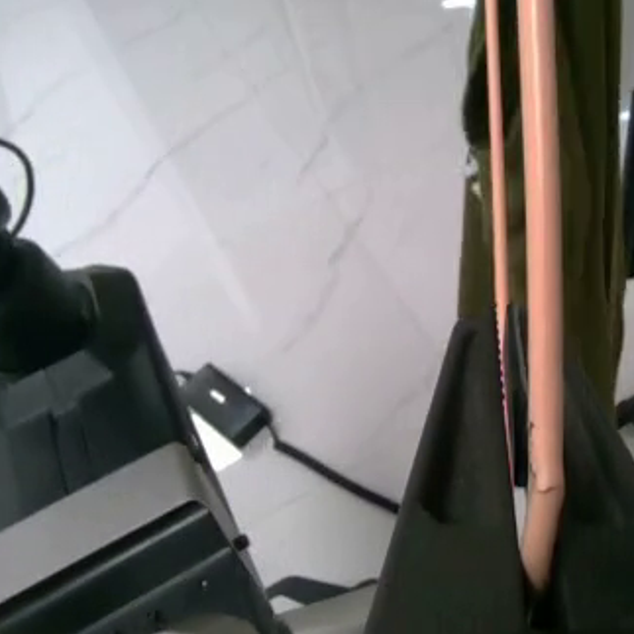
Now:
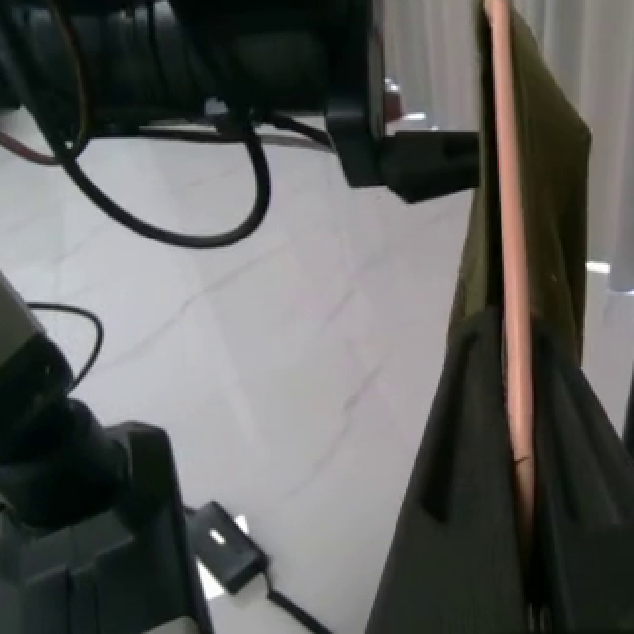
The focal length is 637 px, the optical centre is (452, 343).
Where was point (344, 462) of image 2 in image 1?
[335, 314]
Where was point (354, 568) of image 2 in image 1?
[355, 413]
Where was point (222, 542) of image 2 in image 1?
[223, 401]
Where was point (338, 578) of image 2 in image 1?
[343, 421]
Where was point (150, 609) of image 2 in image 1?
[138, 438]
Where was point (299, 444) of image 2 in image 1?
[288, 301]
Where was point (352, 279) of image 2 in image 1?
[323, 127]
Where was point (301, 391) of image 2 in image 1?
[283, 248]
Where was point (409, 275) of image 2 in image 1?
[383, 118]
